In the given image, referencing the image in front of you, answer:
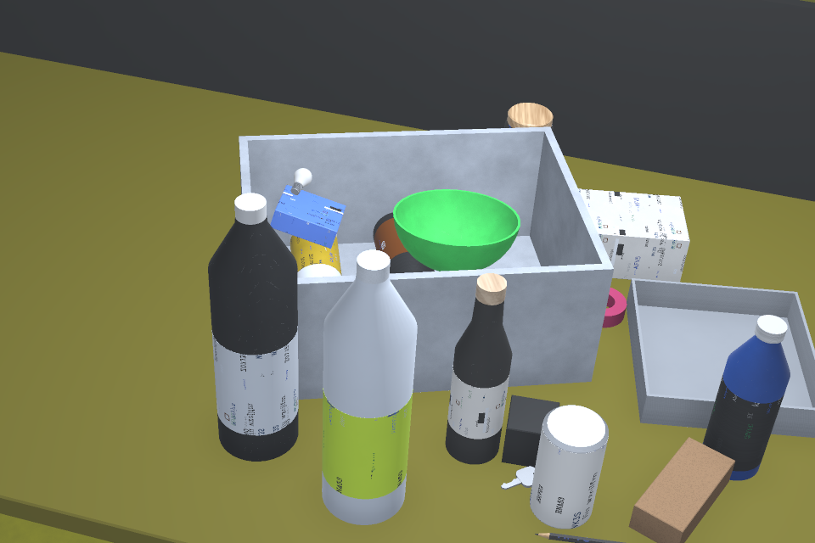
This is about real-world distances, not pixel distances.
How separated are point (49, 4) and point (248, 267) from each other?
101.2 cm

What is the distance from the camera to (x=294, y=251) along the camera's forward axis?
1.475m

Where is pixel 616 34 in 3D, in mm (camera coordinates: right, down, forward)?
(302, -342, 1719)

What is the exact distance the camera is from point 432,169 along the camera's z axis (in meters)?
1.545

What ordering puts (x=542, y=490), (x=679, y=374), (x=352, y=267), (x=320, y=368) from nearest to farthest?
(x=542, y=490), (x=320, y=368), (x=679, y=374), (x=352, y=267)

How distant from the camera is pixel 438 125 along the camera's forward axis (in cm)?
188.7

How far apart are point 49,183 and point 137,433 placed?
52.0 cm

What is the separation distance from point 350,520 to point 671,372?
0.448 m

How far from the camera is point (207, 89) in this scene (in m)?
1.963

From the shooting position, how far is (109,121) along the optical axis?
1.818 m

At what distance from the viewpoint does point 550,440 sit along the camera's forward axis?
1170 millimetres

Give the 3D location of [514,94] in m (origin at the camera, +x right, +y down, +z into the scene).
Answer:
(0.163, -0.271, 1.820)

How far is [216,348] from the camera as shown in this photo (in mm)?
1214

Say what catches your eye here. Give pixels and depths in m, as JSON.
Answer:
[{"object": "tray", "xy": [700, 344], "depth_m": 1.474}, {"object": "block", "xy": [525, 429], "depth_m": 1.271}]

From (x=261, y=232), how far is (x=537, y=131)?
521 mm

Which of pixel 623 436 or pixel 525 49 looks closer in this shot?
pixel 623 436

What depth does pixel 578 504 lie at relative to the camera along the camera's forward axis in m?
1.208

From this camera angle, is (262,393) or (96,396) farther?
(96,396)
